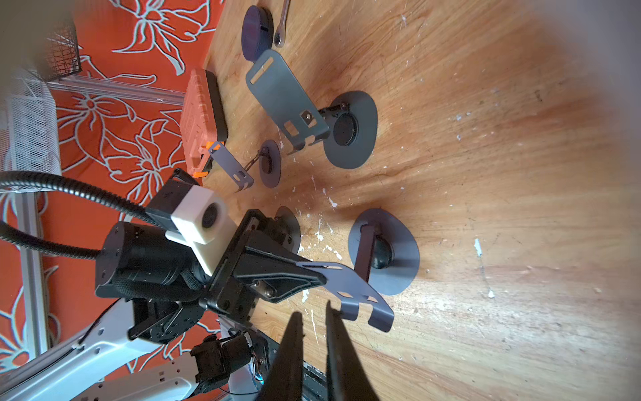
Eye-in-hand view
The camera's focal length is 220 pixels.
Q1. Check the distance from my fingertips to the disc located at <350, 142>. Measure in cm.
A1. Approx. 20.2 cm

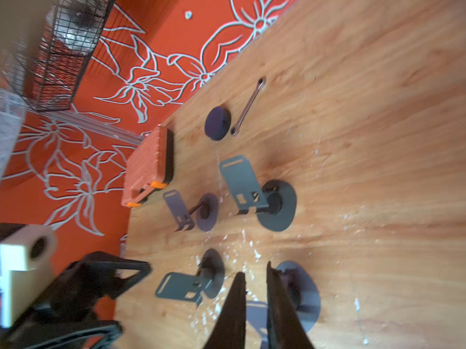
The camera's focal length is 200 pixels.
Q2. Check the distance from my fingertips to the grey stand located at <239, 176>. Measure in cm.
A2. Approx. 19.2 cm

